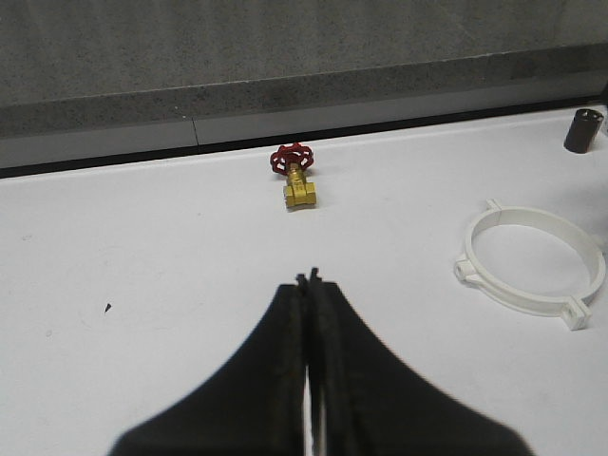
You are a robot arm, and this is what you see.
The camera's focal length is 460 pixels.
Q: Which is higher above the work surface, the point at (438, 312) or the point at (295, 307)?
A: point at (295, 307)
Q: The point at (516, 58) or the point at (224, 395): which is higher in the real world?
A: point at (224, 395)
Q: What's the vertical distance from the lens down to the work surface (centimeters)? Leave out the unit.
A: 34.9
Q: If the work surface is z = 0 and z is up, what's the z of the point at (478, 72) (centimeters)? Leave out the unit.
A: 7.4
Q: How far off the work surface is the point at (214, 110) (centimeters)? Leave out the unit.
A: 6.3
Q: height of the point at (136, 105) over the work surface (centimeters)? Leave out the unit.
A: 8.1
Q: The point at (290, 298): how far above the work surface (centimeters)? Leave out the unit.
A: 25.7
